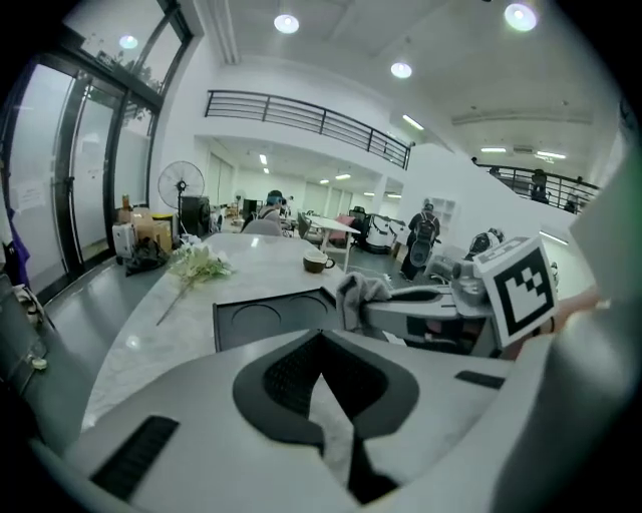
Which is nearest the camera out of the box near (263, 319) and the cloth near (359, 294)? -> The cloth sits closer.
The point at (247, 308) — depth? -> The depth is 26.8cm.
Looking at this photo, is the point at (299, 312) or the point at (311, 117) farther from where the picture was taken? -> That would be the point at (311, 117).
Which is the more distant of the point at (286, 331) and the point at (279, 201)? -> That's the point at (279, 201).
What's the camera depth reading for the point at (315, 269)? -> Its depth is about 61.9cm.
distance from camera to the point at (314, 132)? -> It's about 314.6cm away.
